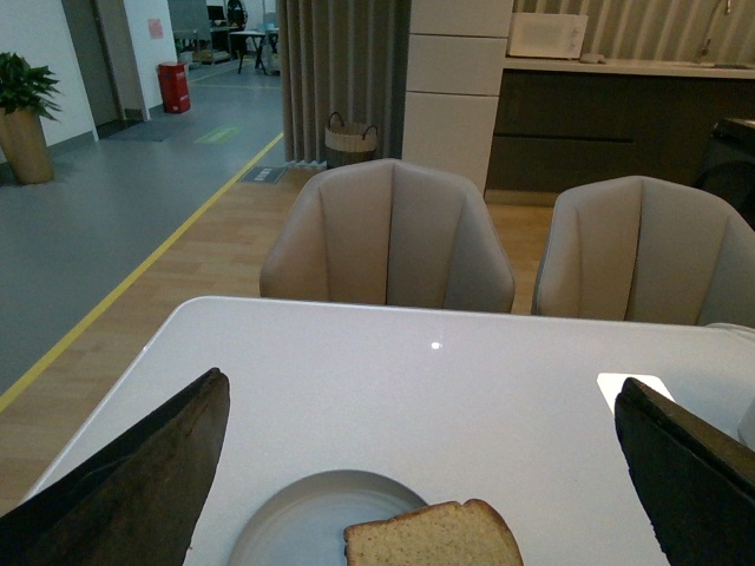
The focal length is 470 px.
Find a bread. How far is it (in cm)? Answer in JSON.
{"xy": [450, 533], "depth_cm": 39.0}
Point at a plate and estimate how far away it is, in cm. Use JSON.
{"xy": [297, 527], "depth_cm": 43.0}
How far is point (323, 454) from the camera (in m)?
0.516
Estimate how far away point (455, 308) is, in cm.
91.2
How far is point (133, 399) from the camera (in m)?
0.589
